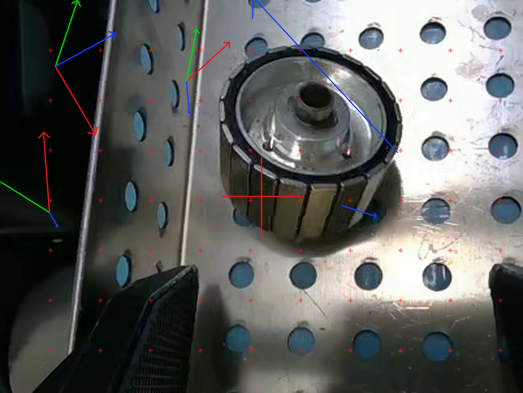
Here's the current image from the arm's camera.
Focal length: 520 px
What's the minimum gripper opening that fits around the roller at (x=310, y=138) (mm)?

It measures about 37 mm.

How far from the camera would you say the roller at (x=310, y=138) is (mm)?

102 mm.

